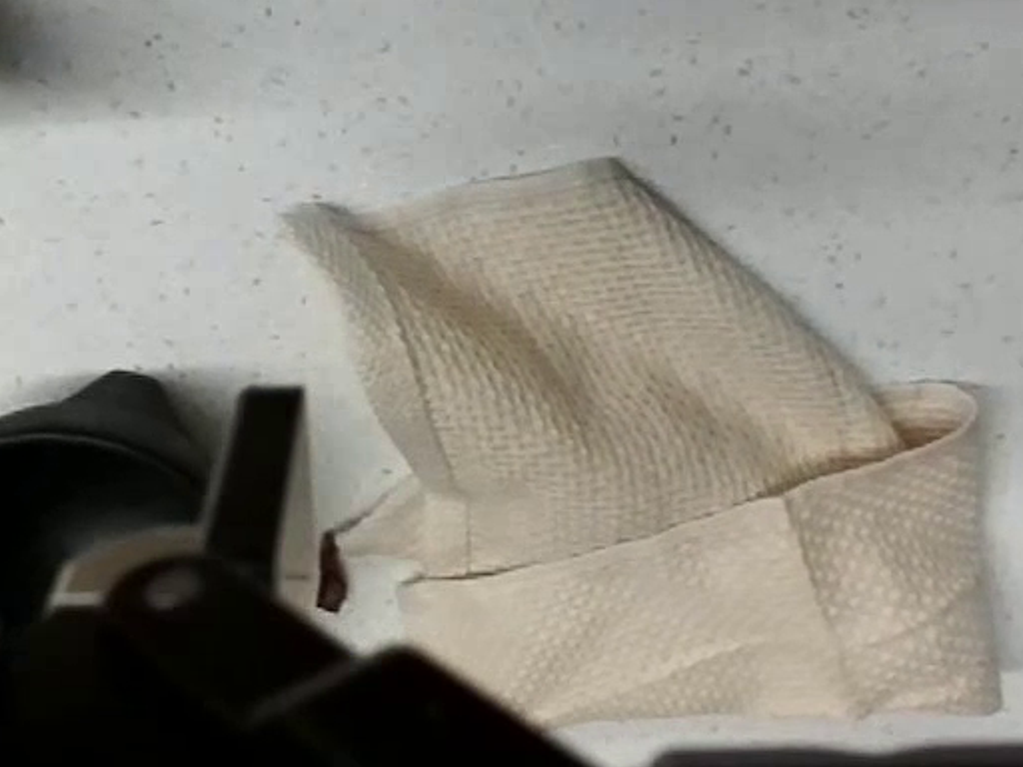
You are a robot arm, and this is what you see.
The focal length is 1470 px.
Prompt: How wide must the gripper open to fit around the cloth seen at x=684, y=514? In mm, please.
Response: 189

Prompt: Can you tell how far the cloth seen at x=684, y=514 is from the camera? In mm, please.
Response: 494

